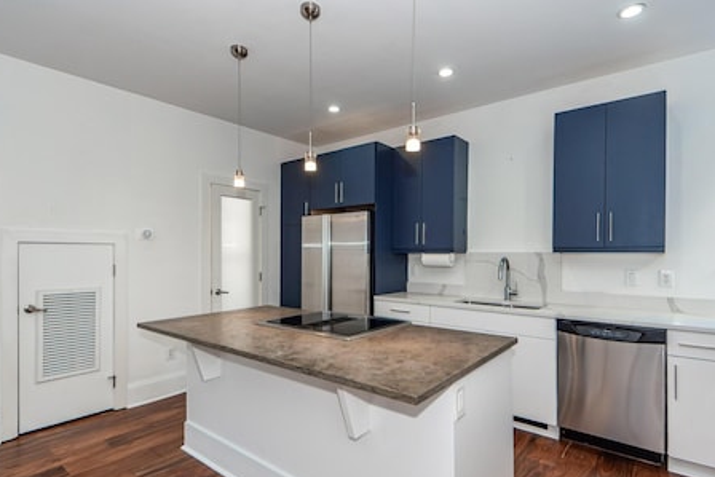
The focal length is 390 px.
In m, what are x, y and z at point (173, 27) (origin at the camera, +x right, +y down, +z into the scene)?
(-1.15, -1.31, 2.56)

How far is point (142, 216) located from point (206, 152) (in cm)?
93

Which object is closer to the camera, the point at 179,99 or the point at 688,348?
the point at 688,348

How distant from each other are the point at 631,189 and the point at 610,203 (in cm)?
15

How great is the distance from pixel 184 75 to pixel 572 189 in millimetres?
3164

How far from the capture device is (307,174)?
4.45m

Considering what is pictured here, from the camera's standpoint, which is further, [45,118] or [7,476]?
[45,118]

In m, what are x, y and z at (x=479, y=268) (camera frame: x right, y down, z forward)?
(1.17, 0.30, 3.72)

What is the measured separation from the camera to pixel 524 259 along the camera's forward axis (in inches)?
137

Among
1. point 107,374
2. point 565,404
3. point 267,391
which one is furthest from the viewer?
point 107,374

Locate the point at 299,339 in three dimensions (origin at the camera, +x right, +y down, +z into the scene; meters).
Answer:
(-0.28, 0.50, 1.90)

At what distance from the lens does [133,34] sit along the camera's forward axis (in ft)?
8.64

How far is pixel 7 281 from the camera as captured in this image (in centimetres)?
286

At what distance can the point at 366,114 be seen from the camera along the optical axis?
400 centimetres

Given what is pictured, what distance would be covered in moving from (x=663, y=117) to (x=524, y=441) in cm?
245

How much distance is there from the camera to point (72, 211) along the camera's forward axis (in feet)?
10.5

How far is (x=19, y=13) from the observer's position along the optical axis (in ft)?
8.00

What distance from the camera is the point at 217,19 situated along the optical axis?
8.09 feet

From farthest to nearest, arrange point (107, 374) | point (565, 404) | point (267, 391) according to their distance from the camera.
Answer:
point (107, 374), point (565, 404), point (267, 391)

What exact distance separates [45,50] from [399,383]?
334cm

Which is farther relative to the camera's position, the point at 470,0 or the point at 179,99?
the point at 179,99

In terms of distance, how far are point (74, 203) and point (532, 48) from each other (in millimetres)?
3661

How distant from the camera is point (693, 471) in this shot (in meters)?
2.26
